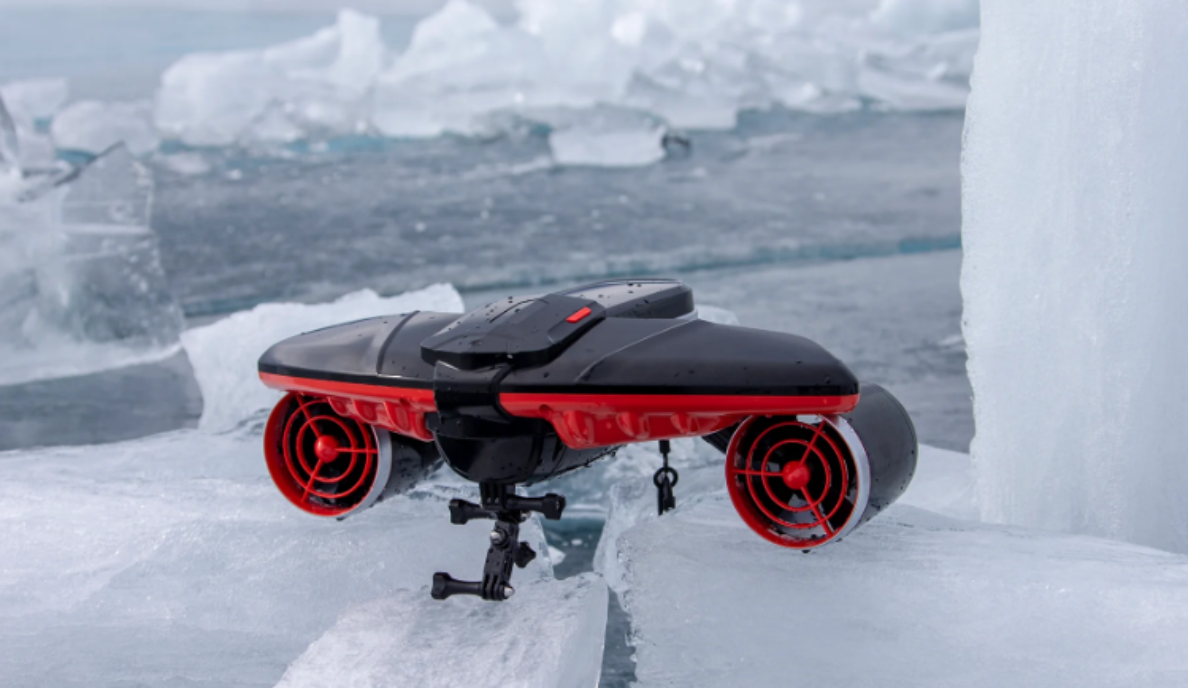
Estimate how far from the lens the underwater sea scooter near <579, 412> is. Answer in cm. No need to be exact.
Estimated at 125cm.
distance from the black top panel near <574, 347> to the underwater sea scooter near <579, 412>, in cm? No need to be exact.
They're about 5cm apart.
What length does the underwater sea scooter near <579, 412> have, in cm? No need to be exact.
I'd put the underwater sea scooter near <579, 412> at 46cm.
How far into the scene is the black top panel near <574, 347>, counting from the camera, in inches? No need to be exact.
It's roughly 50in from the lens.
